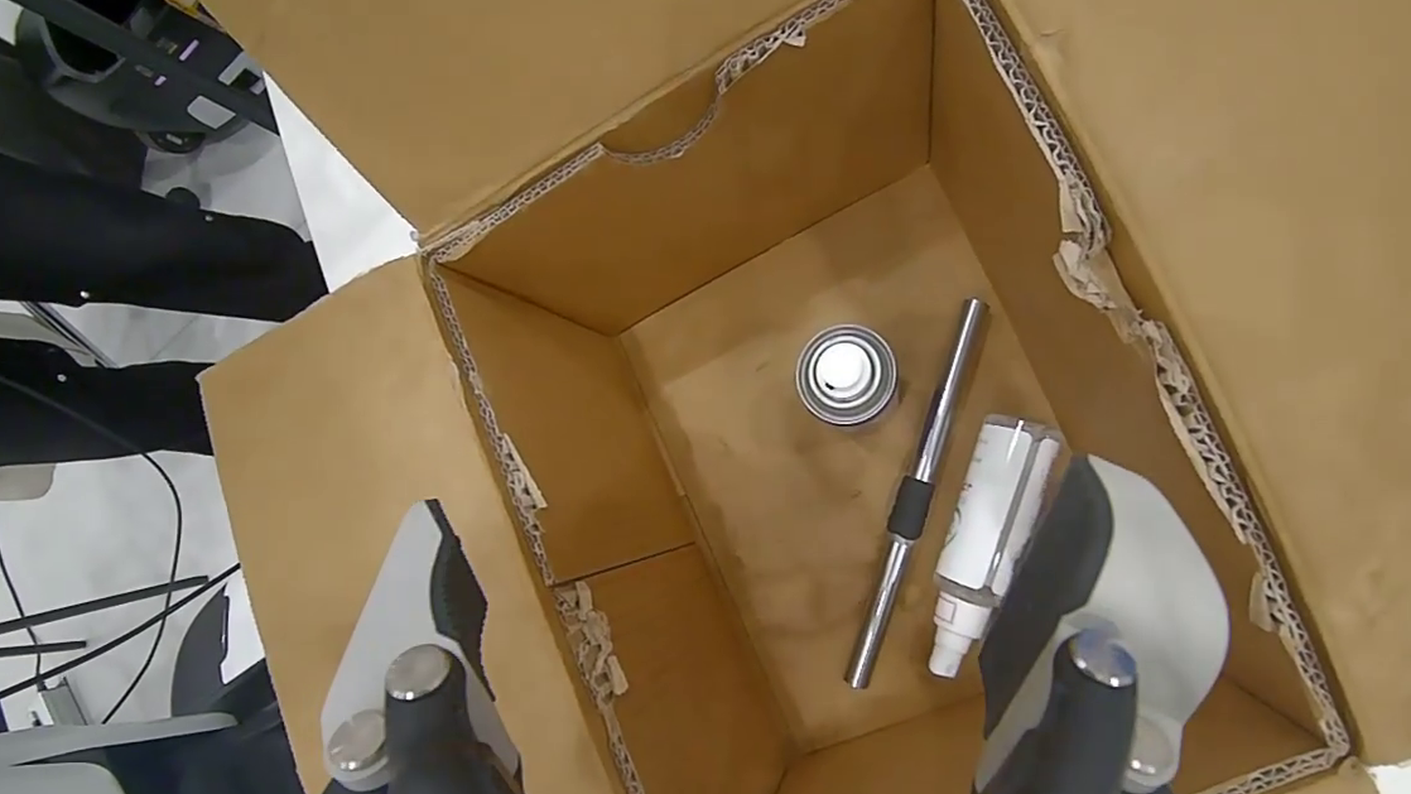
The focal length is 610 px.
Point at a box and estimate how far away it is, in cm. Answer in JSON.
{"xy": [1184, 152], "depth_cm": 16.6}
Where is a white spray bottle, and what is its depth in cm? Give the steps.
Pixel: (996, 530)
Edge pixels: (944, 677), (1026, 421)
Size in the image = √((1026 − 944)² + (677 − 421)²) = 269 px
Physical size ≈ 13.8 cm
Distance = focal length × physical size / size in the image = 610 × 13.8 / 269 = 31.3 cm
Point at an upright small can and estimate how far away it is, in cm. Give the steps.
Pixel: (847, 378)
Edge pixels: (795, 376), (897, 376)
Size in the image = 897 − 795 = 102 px
Physical size ≈ 4.4 cm
Distance = focal length × physical size / size in the image = 610 × 4.4 / 102 = 26.3 cm
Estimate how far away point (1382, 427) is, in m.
0.152
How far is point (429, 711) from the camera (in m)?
0.077
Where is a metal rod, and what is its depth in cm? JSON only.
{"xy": [919, 492], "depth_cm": 33.5}
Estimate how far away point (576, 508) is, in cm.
27.9
